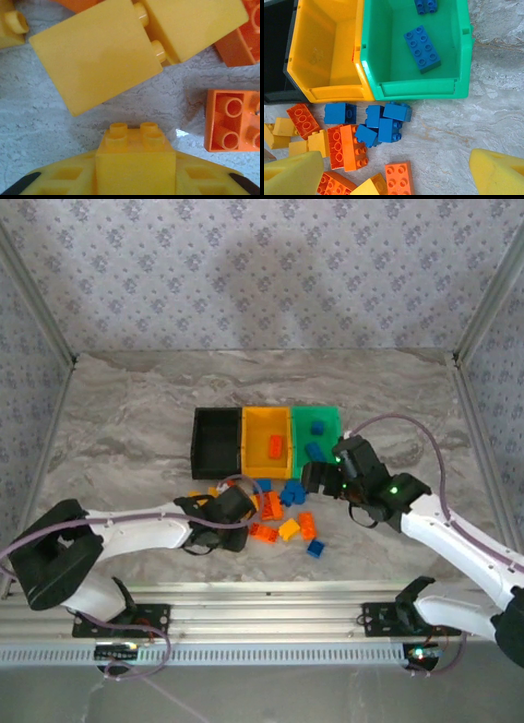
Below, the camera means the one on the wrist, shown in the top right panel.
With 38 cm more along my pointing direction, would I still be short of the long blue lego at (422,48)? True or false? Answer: false
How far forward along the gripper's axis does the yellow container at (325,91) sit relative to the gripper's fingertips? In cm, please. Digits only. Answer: 15.5
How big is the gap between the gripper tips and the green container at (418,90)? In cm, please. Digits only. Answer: 11.9
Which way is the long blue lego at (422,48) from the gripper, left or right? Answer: right
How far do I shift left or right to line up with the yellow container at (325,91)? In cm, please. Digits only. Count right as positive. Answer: -10.7
